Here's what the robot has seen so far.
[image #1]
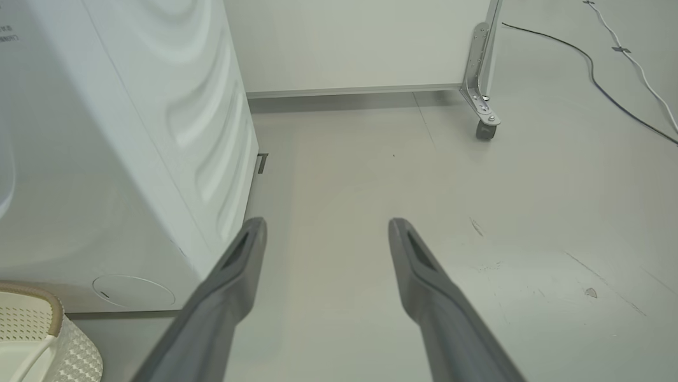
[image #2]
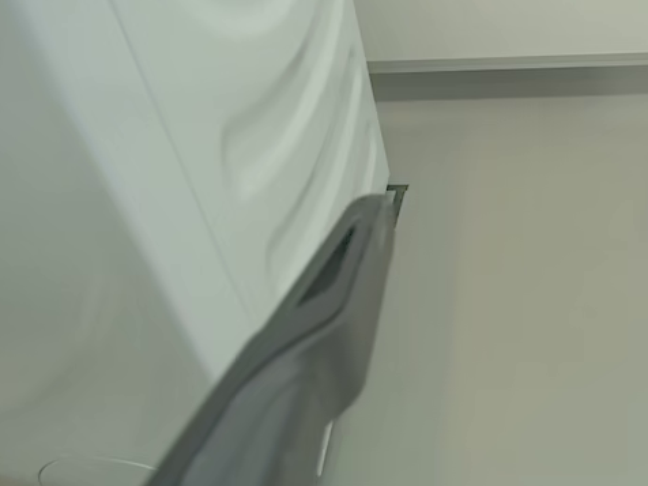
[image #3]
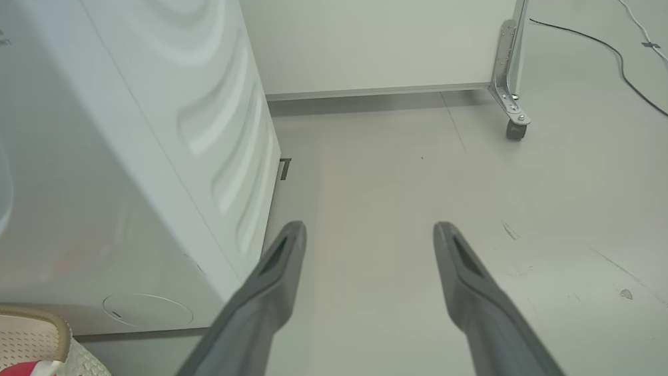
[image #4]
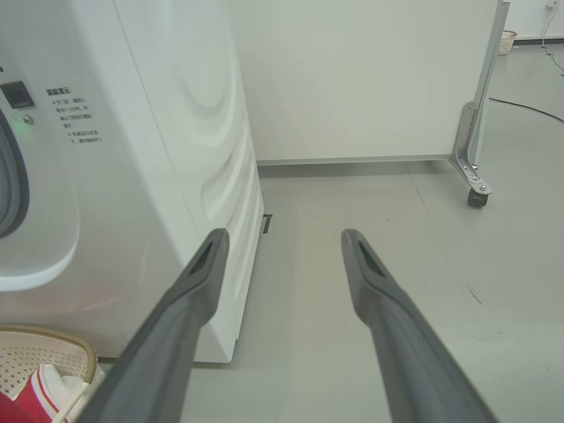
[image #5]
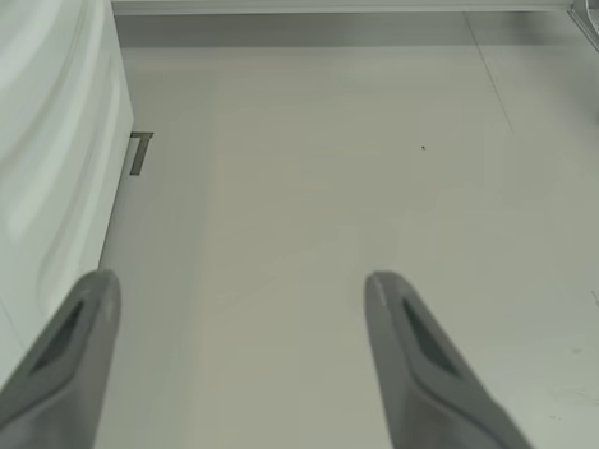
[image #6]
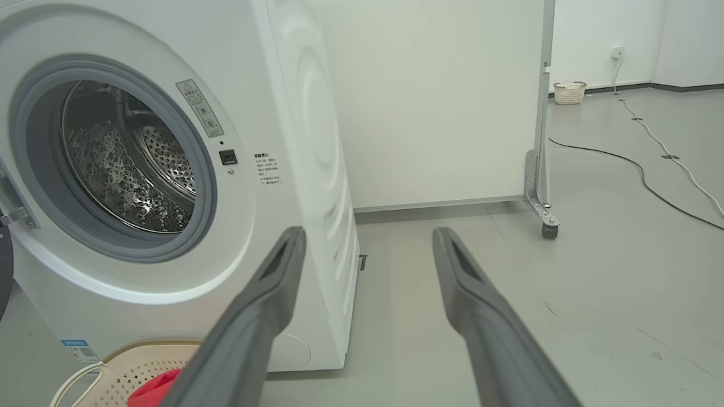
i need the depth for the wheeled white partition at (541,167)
around 41.8 inches
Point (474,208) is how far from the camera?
around 49.1 inches
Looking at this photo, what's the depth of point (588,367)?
around 23.1 inches
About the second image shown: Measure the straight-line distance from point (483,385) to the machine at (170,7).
around 16.6 inches
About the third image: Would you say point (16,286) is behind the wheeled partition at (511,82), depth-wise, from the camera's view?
no
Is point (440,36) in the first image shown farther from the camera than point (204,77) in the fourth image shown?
yes
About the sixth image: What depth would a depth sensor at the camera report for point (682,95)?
around 95.2 inches
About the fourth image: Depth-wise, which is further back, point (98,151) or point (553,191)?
point (553,191)
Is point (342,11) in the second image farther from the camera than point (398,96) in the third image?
no
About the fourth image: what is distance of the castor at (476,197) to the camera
around 30.5 inches
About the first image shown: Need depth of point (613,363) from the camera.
around 17.3 inches
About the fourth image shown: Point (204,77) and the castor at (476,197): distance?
around 28.7 inches
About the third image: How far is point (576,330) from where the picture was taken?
around 17.3 inches
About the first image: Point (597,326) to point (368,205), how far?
around 17.0 inches
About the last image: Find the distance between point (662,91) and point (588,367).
around 120.3 inches
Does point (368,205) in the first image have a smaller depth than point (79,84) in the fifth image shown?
no
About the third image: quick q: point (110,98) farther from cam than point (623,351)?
no
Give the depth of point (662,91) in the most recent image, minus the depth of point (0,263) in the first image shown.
89.2 inches
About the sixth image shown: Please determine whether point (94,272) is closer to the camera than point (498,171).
yes
